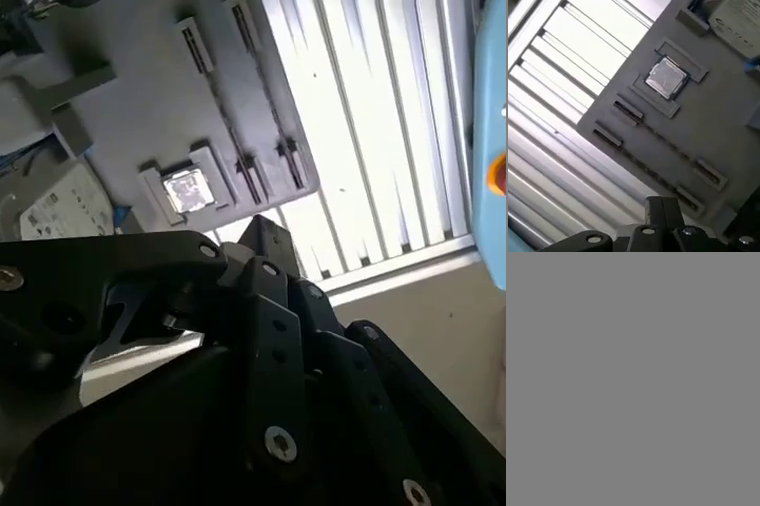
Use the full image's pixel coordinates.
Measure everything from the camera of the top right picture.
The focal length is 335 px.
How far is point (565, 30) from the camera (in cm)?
35.9
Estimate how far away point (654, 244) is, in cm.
10.3
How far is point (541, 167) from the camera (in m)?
0.369
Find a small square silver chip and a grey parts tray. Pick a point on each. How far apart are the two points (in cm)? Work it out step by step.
Small square silver chip: pixel (664, 78), depth ≈ 34.4 cm
Grey parts tray: pixel (721, 129), depth ≈ 35.9 cm
Offset across the image ≈ 8.2 cm
Depth offset = 35.9 - 34.4 = 1.5 cm
Total distance = sqrt(offset across the image^2 + depth offset^2) = sqrt(8.2^2 + 1.5^2) = 8.3 cm
